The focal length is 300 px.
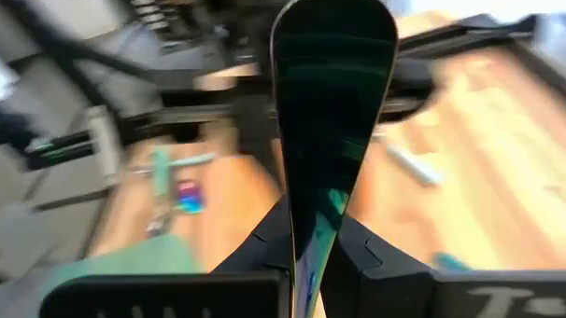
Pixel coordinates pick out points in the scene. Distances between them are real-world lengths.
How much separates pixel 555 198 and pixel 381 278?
15.64 inches

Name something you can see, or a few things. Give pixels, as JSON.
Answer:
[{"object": "spoon", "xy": [331, 106]}]

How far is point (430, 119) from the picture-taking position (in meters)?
0.458

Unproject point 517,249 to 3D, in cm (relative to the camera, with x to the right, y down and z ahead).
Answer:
(24.3, 9.4, 31.2)

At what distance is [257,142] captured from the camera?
0.177 metres

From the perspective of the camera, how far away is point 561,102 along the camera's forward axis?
1.355 feet

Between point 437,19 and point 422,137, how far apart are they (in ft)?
1.089

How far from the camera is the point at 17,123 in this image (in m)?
0.629

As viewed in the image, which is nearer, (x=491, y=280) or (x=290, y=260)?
(x=491, y=280)

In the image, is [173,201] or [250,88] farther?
[173,201]

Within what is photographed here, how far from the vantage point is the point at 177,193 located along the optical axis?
504 millimetres

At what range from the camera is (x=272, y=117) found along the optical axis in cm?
17.3

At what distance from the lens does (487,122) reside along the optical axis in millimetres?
426

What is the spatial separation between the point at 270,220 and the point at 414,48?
0.578 metres

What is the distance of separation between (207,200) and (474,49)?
0.525 m

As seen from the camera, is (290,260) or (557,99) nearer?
(290,260)

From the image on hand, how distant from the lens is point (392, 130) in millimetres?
466

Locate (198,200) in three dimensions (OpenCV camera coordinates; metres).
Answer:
(-0.132, 0.064, 0.477)
